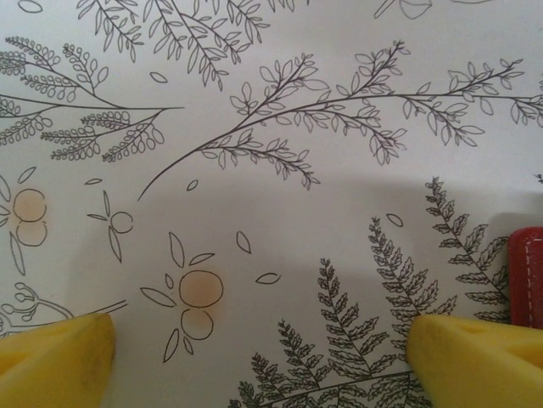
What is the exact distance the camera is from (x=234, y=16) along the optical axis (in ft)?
0.319

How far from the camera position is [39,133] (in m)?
0.100

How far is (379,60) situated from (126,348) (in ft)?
0.362

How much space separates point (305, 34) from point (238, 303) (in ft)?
0.261

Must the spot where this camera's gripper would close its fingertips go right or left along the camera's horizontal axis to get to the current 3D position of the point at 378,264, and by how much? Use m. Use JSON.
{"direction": "right", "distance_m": 0.027}

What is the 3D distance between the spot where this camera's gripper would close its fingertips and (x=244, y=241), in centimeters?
2.6

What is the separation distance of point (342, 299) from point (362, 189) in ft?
0.102

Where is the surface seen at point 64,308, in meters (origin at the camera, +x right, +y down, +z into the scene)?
(-0.062, 0.031, 0.097)

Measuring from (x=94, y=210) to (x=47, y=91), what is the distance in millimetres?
40

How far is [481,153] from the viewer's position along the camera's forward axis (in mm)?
91

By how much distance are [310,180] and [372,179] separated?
0.68 inches

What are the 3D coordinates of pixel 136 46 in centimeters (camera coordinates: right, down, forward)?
(-4.2, -4.8, 9.9)

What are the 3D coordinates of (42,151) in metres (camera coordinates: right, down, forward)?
(-0.070, -0.016, 0.099)

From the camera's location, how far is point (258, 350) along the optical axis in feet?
0.305

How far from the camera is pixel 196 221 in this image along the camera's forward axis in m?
0.095

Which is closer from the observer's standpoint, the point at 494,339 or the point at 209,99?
the point at 494,339

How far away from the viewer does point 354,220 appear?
0.304 ft

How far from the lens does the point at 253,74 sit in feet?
0.315

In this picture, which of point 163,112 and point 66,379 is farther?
point 163,112

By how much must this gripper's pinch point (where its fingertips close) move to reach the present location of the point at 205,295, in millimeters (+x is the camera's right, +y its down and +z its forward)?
(-21, -8, 1)

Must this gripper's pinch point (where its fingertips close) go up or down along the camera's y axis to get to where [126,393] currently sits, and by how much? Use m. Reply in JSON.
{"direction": "down", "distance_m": 0.020}

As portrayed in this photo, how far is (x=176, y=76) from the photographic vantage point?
0.320 feet

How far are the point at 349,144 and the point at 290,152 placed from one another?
1.7cm

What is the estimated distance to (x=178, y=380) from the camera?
0.308ft
